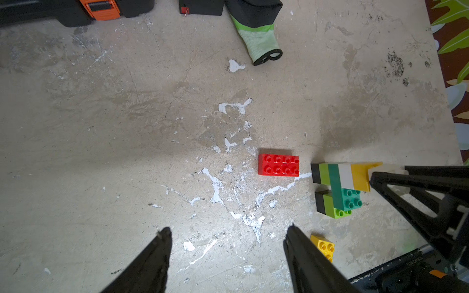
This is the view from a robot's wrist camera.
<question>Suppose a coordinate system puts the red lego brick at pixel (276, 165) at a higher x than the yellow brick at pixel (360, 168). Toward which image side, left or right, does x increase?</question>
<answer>left</answer>
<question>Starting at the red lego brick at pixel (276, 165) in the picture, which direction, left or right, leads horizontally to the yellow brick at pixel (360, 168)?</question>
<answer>right</answer>
